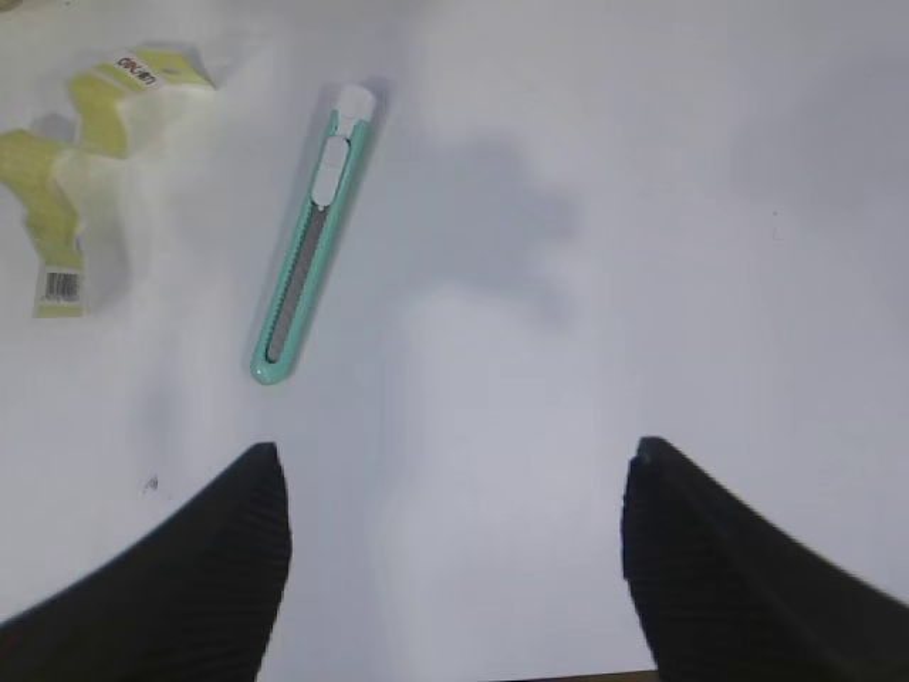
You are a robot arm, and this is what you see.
Swinging the camera right or left would put the teal knife at [313, 256] farther from the centre of view. Which is it?
right

Hit the teal knife at [313, 256] from its left side, as seen in the image: would it move toward the picture's middle?
yes

